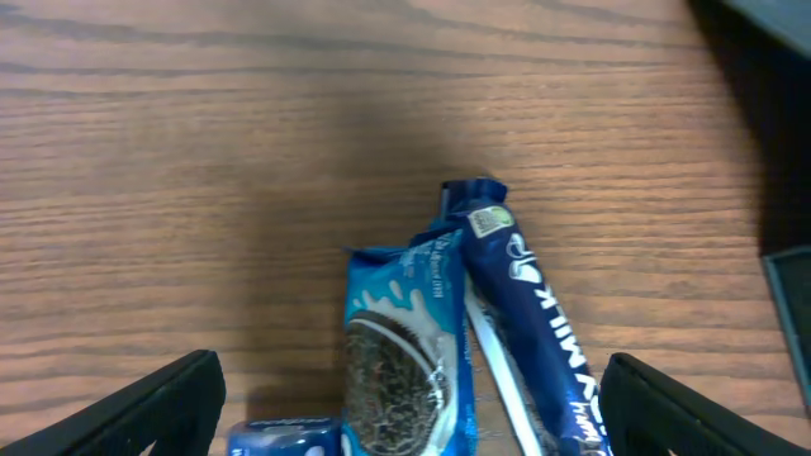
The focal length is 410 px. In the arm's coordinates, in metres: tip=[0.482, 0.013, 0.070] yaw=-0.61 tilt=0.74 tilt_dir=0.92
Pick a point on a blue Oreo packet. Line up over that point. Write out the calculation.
Blue Oreo packet: at (406, 355)
Where the gripper would land: (401, 366)
Gap right in the image ≈ 0.002 m
Gap up in the image ≈ 0.005 m
Image right, in the arm's axes = (cos(yaw), sin(yaw)) = (cos(-0.61), sin(-0.61)) = (0.820, -0.573)
Image up, in the arm's axes = (-sin(yaw), cos(yaw)) = (0.573, 0.820)
Move = gap right × image right + gap up × image up = 0.002 × (0.820, -0.573) + 0.005 × (0.573, 0.820) = (0.005, 0.003) m
Goal = tip + move = (0.482, 0.013) + (0.005, 0.003) = (0.487, 0.016) m
Distance to move = √(0.005² + 0.003²) = 0.006 m
Lined up before moving (within 0.02 m)? 0.006 < 0.02, so yes
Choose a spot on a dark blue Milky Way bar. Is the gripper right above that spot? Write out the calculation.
Dark blue Milky Way bar: at (532, 331)
Where the gripper would land: (401, 366)
Gap right in the image ≈ 0.047 m
Gap up in the image ≈ 0.012 m
Image right, in the arm's axes = (cos(yaw), sin(yaw)) = (cos(-0.61), sin(-0.61)) = (0.820, -0.573)
Image up, in the arm's axes = (-sin(yaw), cos(yaw)) = (0.573, 0.820)
Move = gap right × image right + gap up × image up = 0.047 × (0.820, -0.573) + 0.012 × (0.573, 0.820) = (0.045, -0.017) m
Goal = tip + move = (0.482, 0.013) + (0.045, -0.017) = (0.527, -0.004) m
Distance to move = √(0.045² + (-0.017)²) = 0.048 m
Lined up (within 0.02 m)? 0.048 ≥ 0.02, so no
